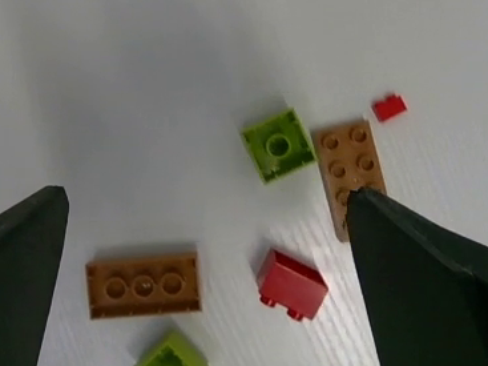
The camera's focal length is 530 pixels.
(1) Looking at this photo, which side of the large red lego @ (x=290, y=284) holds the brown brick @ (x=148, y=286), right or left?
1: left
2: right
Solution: 1
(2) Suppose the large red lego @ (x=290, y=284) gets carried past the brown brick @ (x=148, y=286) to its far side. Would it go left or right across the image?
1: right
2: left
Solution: 2
